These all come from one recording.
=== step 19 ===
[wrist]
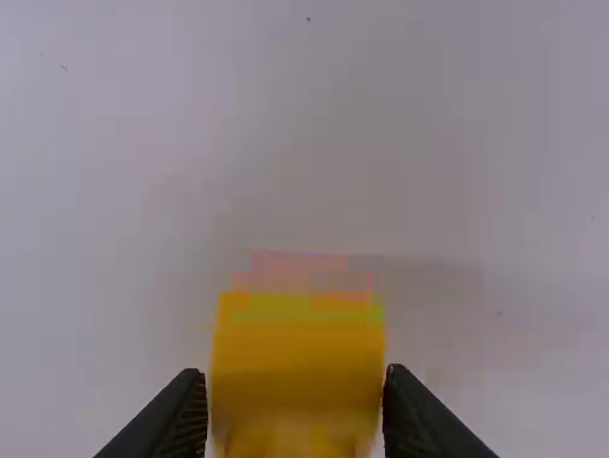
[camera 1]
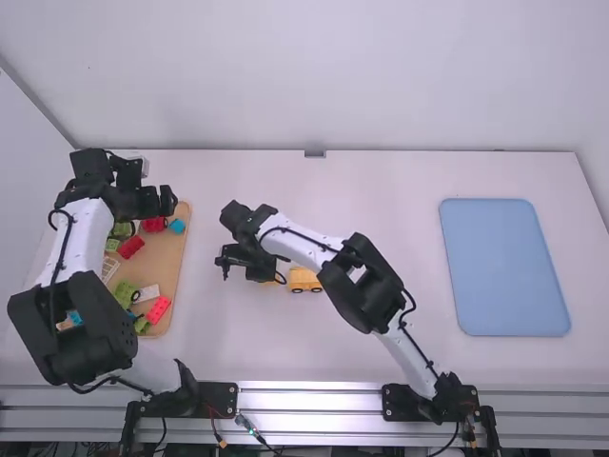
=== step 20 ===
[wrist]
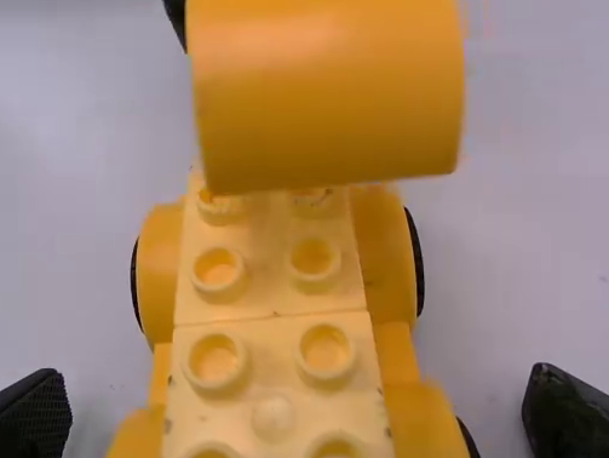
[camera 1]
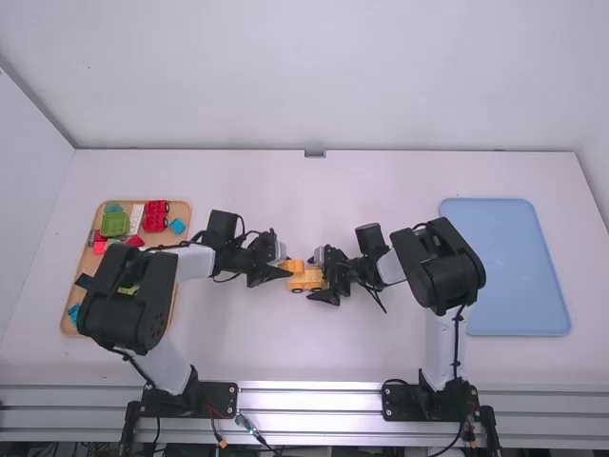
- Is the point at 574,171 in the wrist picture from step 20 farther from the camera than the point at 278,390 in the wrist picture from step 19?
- Yes.
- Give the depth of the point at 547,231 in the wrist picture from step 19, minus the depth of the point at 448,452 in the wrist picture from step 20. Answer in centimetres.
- 4.3 cm.
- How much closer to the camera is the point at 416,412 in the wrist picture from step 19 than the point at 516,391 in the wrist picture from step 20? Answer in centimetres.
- 3.2 cm.
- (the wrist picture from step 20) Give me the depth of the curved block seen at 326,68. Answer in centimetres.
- 5.3 cm.
